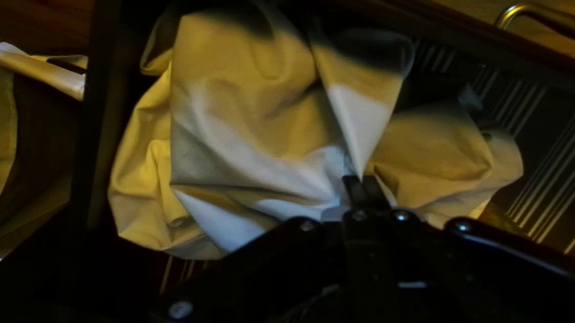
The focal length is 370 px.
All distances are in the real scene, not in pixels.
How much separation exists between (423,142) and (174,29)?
17.9cm

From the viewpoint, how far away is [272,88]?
19.6 centimetres

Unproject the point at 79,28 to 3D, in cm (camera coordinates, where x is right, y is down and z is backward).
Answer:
(-57.7, -36.8, -104.2)

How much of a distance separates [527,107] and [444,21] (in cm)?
21.8

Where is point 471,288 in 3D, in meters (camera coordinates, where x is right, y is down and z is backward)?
(0.042, 0.029, -0.085)

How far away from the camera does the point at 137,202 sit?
26.0cm

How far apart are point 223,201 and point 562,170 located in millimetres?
334

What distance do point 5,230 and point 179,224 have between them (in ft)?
2.461

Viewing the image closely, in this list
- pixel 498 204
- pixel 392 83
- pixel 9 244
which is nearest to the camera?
pixel 392 83

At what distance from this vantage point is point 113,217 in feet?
0.877

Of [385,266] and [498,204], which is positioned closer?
[385,266]

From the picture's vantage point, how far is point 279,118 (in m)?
0.198

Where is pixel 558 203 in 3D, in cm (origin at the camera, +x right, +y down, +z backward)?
(27.0, 4.1, -37.2)

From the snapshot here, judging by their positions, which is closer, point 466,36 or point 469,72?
point 466,36

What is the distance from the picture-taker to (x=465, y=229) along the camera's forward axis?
11.7 cm

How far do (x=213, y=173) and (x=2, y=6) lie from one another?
1181 millimetres

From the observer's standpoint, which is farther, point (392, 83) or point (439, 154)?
point (439, 154)

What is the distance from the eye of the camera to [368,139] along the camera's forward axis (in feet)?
0.568

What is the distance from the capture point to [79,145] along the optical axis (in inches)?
8.29

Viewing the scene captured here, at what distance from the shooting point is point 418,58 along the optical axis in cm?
32.0

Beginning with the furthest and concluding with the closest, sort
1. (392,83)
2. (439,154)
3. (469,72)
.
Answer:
1. (469,72)
2. (439,154)
3. (392,83)

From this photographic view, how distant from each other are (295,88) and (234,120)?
0.122 ft

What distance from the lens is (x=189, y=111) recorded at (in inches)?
7.62
